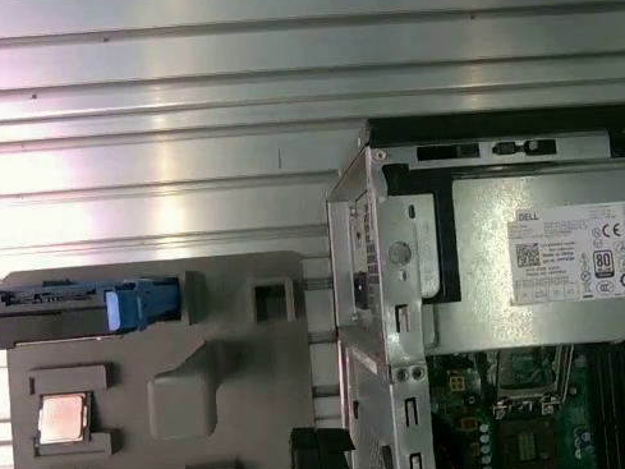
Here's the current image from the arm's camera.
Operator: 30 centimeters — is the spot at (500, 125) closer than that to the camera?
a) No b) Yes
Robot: b
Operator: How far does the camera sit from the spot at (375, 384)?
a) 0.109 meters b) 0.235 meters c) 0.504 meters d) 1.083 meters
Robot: b
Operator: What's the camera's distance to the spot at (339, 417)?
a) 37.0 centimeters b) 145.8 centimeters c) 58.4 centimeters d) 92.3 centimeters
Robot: a
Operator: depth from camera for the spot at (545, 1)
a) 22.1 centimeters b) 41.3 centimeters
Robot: b
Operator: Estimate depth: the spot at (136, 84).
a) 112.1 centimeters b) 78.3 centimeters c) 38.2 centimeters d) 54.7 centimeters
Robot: c
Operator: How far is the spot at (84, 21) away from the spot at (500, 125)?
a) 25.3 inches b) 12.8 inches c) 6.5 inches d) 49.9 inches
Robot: b
